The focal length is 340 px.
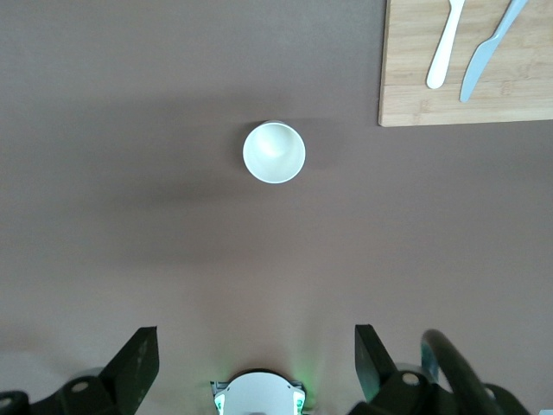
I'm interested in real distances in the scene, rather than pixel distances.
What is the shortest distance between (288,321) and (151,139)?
396mm

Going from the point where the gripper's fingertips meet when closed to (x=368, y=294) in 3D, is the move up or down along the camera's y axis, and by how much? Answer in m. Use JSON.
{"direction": "down", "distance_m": 0.094}

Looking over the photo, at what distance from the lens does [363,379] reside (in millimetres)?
131

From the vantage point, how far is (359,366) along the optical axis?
13.8cm

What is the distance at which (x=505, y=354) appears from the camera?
67.0 cm

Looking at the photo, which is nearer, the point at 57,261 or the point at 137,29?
the point at 137,29

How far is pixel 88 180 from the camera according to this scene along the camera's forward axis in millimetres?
503

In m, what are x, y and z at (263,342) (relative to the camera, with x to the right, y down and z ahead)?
(-0.030, 0.259, 0.644)

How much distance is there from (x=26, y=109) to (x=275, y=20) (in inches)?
14.24

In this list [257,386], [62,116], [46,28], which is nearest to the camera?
[46,28]

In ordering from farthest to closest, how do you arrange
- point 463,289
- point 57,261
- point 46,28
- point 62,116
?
point 463,289 > point 57,261 > point 62,116 > point 46,28

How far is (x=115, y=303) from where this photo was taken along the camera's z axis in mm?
600

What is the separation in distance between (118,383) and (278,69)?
0.417 m

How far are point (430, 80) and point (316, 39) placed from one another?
160 mm

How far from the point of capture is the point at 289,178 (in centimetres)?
43.0

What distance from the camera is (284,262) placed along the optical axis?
1.870 ft

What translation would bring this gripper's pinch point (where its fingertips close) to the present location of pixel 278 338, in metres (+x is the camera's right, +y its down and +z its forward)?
(0.011, 0.189, 0.477)

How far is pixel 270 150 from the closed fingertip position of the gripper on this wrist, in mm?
338

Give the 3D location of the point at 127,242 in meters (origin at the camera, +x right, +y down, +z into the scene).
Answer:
(-0.248, 0.055, 0.548)

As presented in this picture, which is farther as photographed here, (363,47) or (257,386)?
(257,386)

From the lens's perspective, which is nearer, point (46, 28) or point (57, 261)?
point (46, 28)

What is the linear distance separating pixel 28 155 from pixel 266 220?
36.5 centimetres

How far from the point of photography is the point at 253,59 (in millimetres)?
440

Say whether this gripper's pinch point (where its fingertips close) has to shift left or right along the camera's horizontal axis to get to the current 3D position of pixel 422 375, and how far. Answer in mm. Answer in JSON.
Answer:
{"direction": "right", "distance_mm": 56}

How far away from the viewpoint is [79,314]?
60.8cm

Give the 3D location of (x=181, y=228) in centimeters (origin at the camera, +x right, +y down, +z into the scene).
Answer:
(-15.6, 3.2, 54.0)

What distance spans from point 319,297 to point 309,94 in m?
0.349
